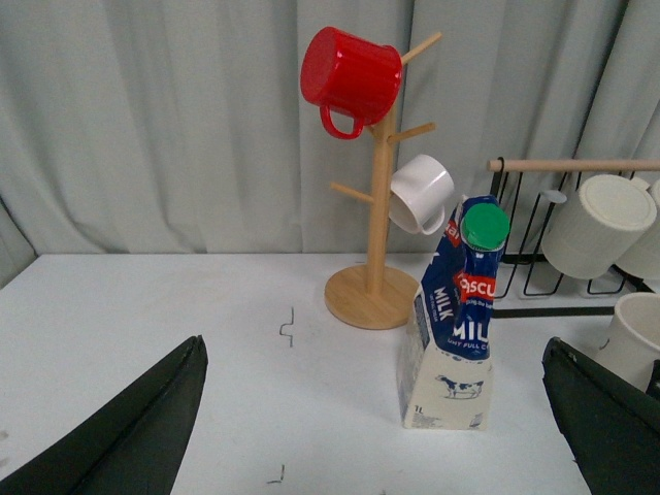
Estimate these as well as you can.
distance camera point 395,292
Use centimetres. I'd estimate 51.9cm.
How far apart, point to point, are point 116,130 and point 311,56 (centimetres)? I'd say 26.8cm.
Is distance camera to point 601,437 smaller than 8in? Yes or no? yes
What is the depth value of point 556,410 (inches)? Roughly 3.7in.
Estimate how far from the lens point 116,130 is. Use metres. Close to 0.488m.
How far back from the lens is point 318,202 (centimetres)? Looks like 55.2cm.
